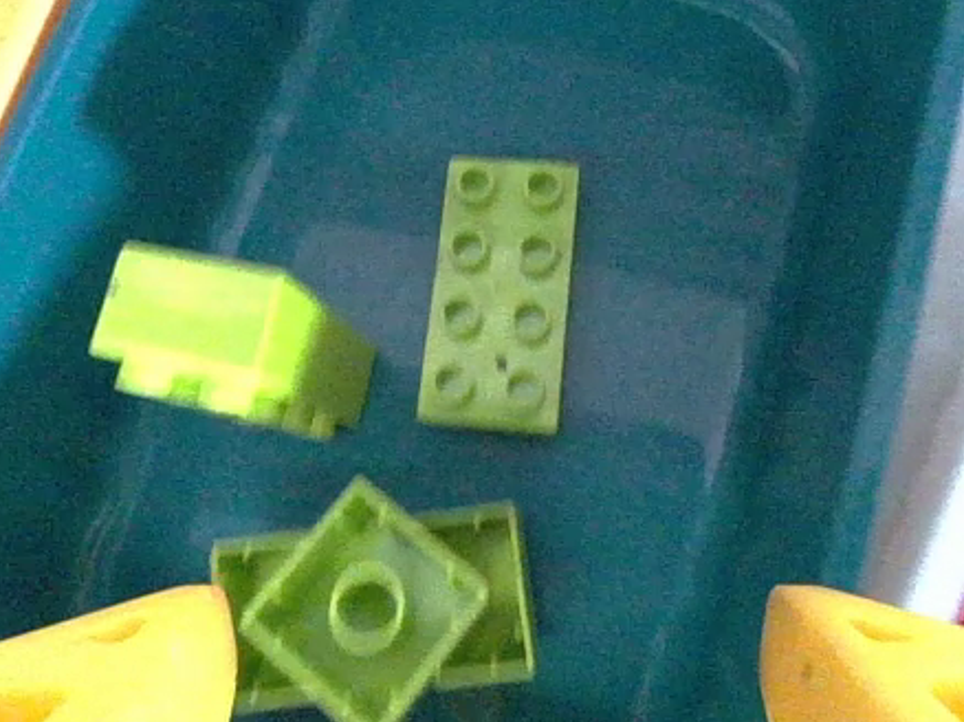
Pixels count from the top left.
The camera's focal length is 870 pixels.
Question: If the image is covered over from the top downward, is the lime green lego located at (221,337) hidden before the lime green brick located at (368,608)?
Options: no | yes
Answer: yes

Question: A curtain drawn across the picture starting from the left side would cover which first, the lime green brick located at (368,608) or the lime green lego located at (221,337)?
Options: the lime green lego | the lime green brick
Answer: the lime green lego

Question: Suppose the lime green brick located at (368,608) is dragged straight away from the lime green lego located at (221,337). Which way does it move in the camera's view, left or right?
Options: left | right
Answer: right

